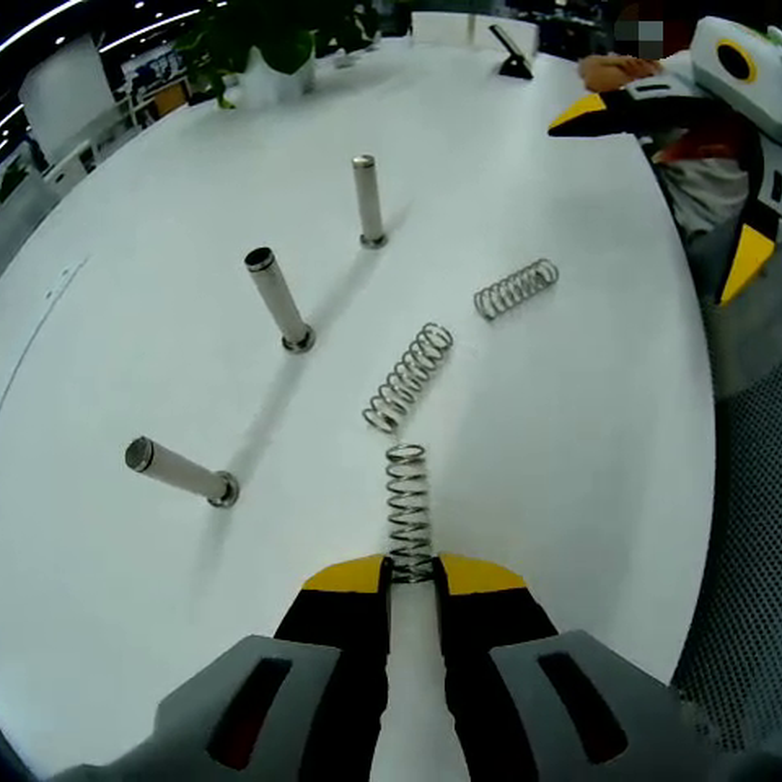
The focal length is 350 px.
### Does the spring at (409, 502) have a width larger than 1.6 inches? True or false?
False.

